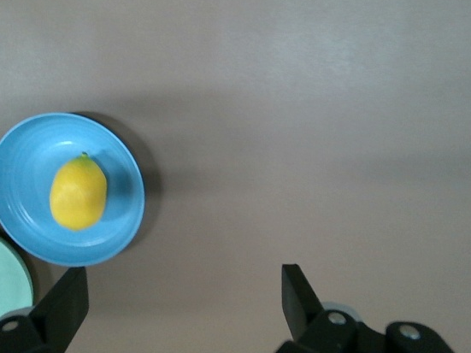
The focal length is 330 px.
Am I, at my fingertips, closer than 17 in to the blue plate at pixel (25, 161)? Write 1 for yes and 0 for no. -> 1
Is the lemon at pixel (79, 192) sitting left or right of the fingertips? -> left
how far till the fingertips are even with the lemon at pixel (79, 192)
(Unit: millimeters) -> 201 mm
